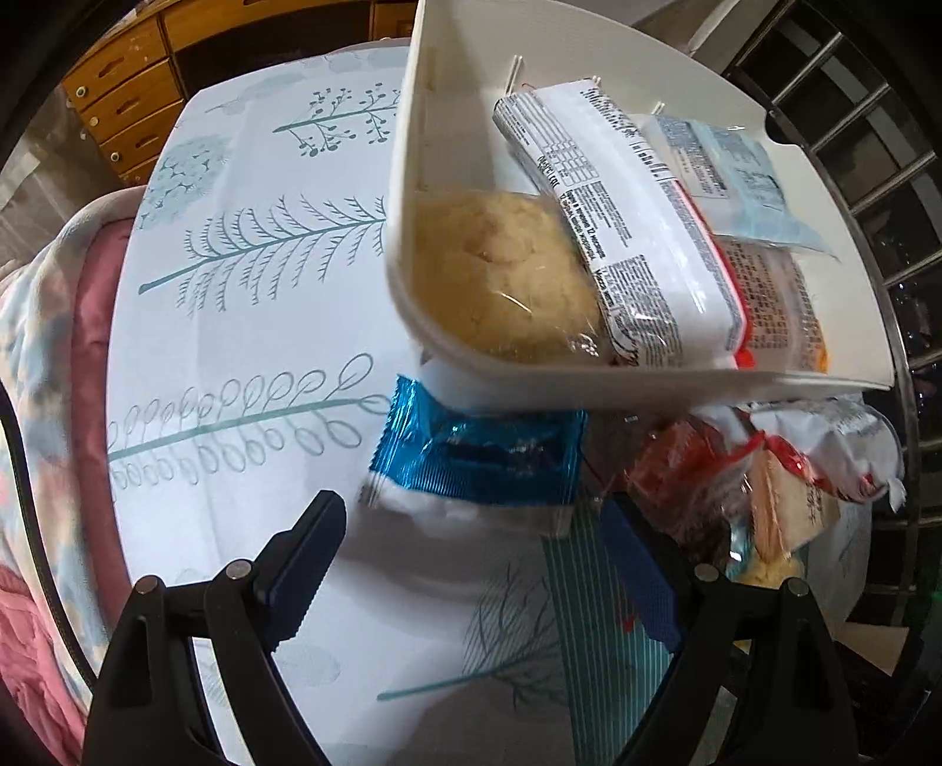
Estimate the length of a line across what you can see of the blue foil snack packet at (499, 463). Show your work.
Physical size: about 7.5 cm
Opposite edges: (380, 441), (579, 479)
Size in pixels = sqrt((579 - 380)^2 + (479 - 441)^2) = 203 px
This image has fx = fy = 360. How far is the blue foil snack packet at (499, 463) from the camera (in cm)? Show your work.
Depth = focal length * physical size / size in pixels = 360 * 7.5 / 203 = 13.3 cm
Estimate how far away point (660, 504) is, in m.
0.126
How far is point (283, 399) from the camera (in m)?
0.133
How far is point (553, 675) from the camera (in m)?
0.129
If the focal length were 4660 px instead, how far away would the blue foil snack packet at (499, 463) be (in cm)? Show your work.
Depth = focal length * physical size / size in pixels = 4660 * 7.5 / 203 = 172.2 cm
